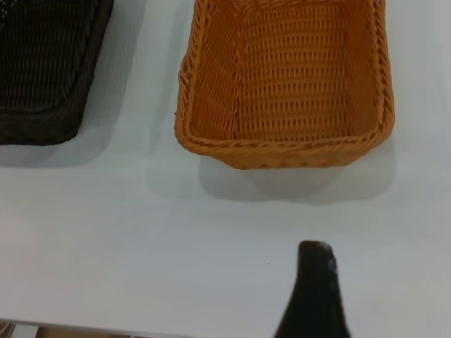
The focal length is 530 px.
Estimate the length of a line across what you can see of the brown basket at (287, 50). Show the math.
Actual span ≈ 19.3 cm
Opposite edges: (187, 46), (387, 46)
Span in the image = 387 - 187 = 200 px
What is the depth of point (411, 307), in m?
0.453
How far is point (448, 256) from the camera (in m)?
0.471
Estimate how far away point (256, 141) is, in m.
0.472
